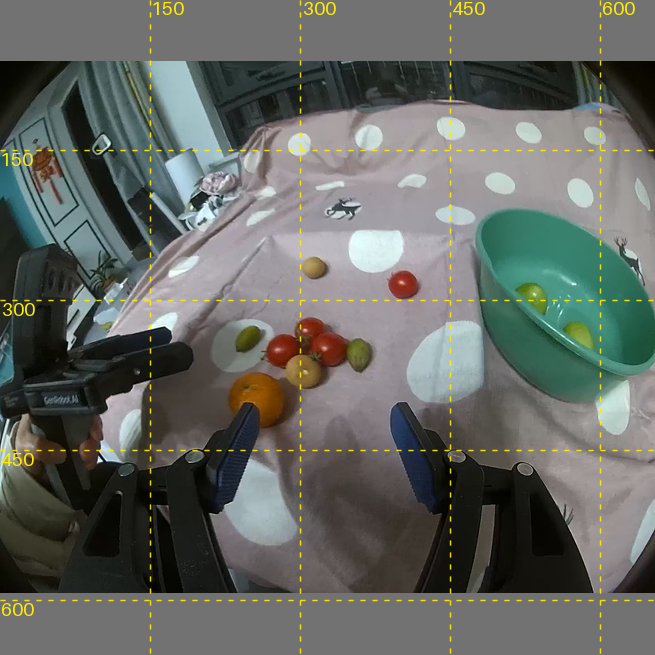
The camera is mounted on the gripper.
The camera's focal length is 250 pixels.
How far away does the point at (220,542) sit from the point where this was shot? 13.2 centimeters.
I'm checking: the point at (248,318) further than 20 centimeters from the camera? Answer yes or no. Yes.
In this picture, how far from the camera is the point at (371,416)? 16.8 centimeters.
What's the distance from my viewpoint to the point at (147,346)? 19.8 centimeters.
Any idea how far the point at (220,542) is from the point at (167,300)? 37.5 centimeters.
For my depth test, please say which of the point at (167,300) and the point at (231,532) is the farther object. The point at (167,300).
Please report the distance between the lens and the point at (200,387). 22.3 centimeters.
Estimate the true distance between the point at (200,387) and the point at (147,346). 6.7 centimeters.
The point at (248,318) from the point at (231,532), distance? 21.9 centimeters.
